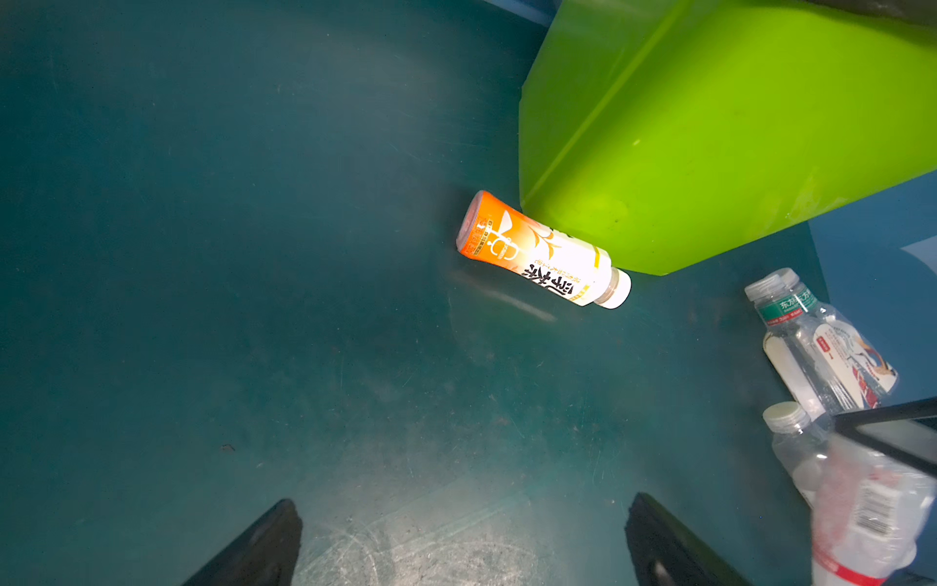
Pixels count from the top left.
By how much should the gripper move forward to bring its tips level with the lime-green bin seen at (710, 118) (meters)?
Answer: That'd be 0.182 m.
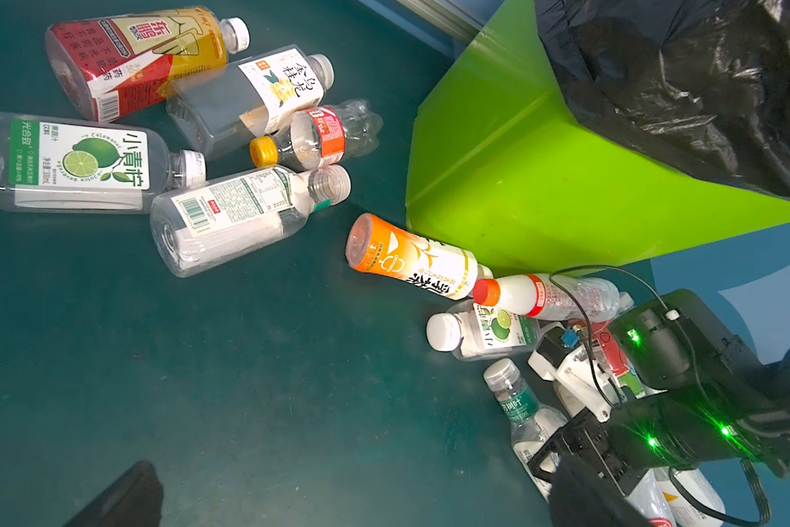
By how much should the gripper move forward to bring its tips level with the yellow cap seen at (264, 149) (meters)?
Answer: That'd be 0.326 m.
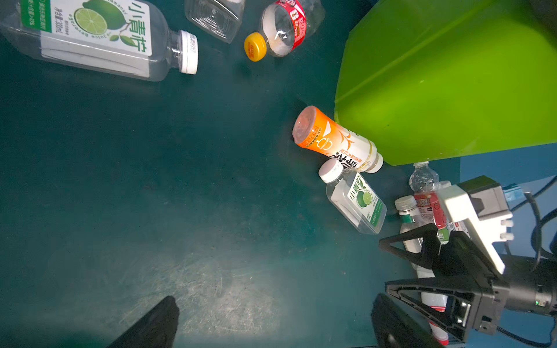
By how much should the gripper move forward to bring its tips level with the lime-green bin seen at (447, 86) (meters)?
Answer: That'd be 0.215 m.
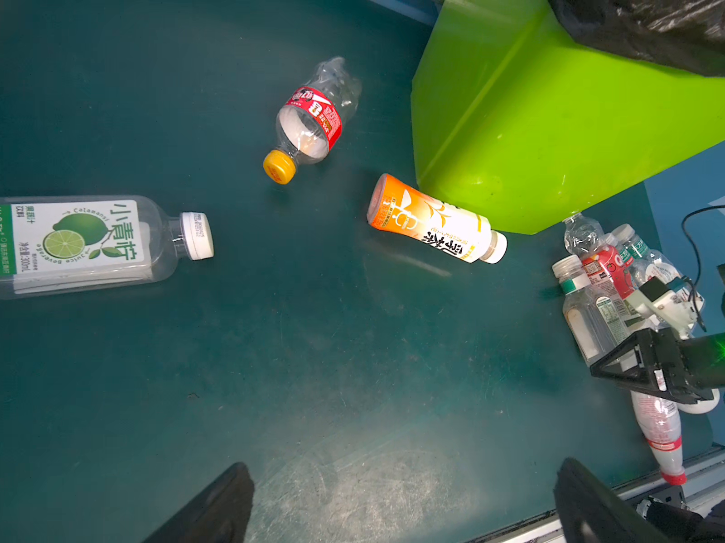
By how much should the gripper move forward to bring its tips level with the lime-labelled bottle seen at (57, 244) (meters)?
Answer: That'd be 0.165 m.
